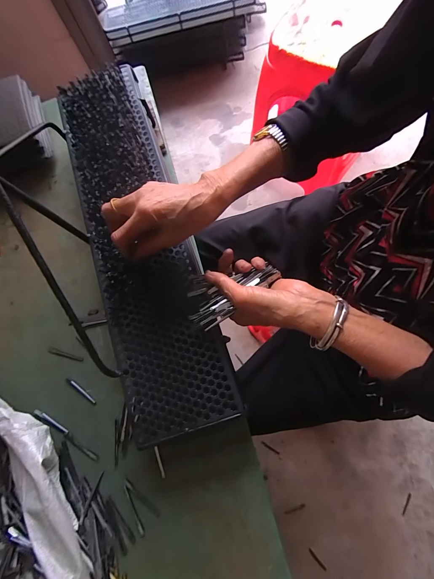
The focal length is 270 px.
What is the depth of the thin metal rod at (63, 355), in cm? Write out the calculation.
Opposite edges: (48, 349), (83, 361)
True size ≈ 6.1 cm
Size in pixels = sqrt((83 - 48)^2 + (361 - 349)^2) = 37 px
Distance from the camera = focal length * true size / size in pixels = 270 * 6.1 / 37 = 44.5 cm
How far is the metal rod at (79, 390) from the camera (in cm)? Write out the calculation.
Opposite edges: (66, 378), (96, 404)
True size ≈ 6.0 cm
Size in pixels = sqrt((96 - 66)^2 + (404 - 378)^2) = 40 px
Distance from the camera = focal length * true size / size in pixels = 270 * 6.0 / 40 = 40.5 cm
